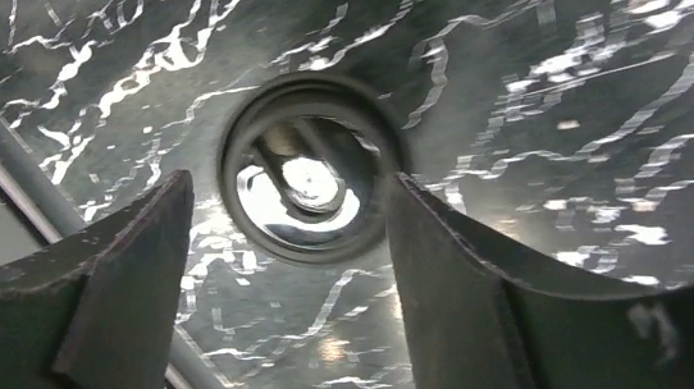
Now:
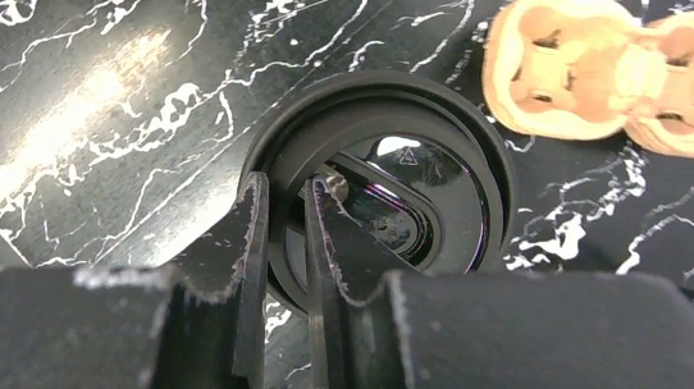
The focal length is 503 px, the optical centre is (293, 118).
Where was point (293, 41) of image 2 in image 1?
[565, 124]
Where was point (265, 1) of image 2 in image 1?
[530, 64]
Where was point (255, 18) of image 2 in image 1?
[511, 87]
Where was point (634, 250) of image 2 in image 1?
out of view
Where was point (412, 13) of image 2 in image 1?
out of view
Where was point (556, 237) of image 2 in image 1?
out of view
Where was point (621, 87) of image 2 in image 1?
out of view
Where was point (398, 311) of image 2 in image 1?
on the gripper
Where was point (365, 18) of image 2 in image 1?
[685, 98]
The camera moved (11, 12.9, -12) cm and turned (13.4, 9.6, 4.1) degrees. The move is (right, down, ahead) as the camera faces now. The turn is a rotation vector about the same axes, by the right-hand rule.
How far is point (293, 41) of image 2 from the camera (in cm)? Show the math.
In image 1: (565, 124)
Lens distortion: small
Corrected for the turn = (565, 124) rotated by (-13.4, -9.6, -4.1) degrees = (473, 224)
Disparity in y = 224 - 41 = 183 px
Pixels from centre = 224 - 118 = 106 px
Depth = (focal length * move down - pixels from centre * move ahead) / disparity = (503 * 12.9 - 106 * (-12)) / 183 = (6488.7 - (-1272)) / 183 = 7760.7 / 183 = 42.4 cm
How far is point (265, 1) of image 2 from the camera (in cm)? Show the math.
In image 1: (530, 64)
Lens distortion: small
Corrected for the turn = (530, 64) rotated by (-13.4, -9.6, -4.1) degrees = (433, 169)
Disparity in x = 433 - 265 = 168 px
Pixels from centre = 433 - 293 = 140 px
Depth = (focal length * move right - pixels from centre * move ahead) / disparity = (503 * 11 - 140 * (-12)) / 168 = (5533 - (-1680)) / 168 = 7213 / 168 = 42.9 cm
